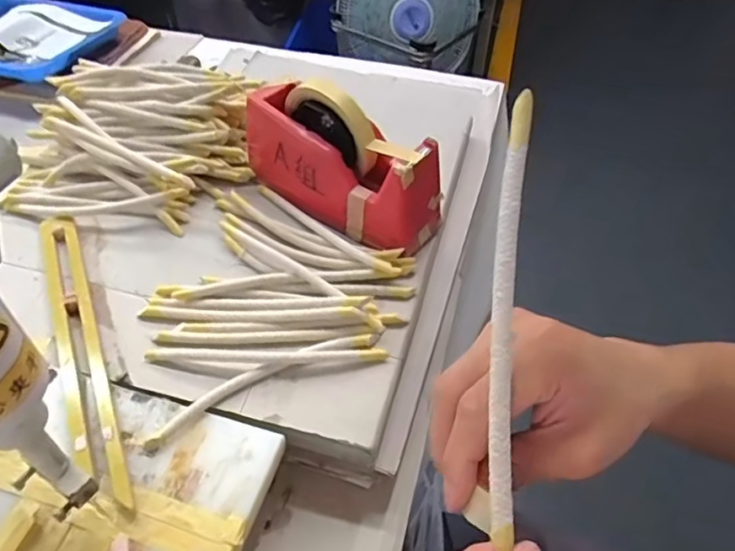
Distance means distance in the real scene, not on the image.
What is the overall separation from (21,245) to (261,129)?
0.822ft

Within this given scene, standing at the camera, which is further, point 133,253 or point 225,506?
point 133,253

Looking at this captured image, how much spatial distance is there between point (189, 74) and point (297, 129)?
17.9 centimetres

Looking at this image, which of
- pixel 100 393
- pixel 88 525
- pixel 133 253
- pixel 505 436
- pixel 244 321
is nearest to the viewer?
pixel 505 436

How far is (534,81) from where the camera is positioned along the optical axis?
7.598ft

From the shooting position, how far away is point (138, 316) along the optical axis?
48.0 cm

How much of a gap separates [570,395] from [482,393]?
4.0 centimetres

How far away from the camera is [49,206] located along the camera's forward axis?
55.3 centimetres

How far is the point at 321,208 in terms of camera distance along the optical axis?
0.547 metres

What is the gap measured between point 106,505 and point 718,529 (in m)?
0.578

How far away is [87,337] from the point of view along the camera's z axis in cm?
46.3

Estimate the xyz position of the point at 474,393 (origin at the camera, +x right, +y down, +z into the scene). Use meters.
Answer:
(0.048, 0.053, 0.255)

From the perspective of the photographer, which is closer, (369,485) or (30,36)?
(369,485)

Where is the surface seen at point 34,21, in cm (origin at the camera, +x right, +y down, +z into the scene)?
(-48.4, -37.0, 83.0)

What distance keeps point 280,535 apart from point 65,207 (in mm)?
368

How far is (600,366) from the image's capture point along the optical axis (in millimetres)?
257

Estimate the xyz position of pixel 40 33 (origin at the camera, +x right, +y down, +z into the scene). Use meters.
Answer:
(-0.475, -0.351, 0.828)

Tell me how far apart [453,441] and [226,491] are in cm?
19.9

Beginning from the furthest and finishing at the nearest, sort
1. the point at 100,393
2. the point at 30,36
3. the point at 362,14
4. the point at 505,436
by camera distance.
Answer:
1. the point at 362,14
2. the point at 30,36
3. the point at 100,393
4. the point at 505,436

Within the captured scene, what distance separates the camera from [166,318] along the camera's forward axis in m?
0.475

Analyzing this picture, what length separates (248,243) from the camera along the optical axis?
1.710 ft

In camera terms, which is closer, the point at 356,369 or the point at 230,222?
the point at 356,369

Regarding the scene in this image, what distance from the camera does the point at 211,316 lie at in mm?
475
